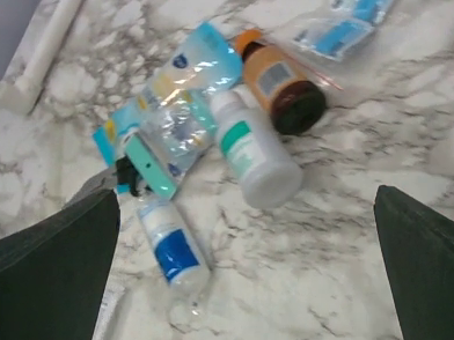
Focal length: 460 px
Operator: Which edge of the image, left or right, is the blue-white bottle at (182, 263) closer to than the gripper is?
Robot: left
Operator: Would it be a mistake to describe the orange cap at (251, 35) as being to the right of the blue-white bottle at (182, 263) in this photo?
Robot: no
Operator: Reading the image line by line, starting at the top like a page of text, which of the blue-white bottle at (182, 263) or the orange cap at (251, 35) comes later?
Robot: the blue-white bottle
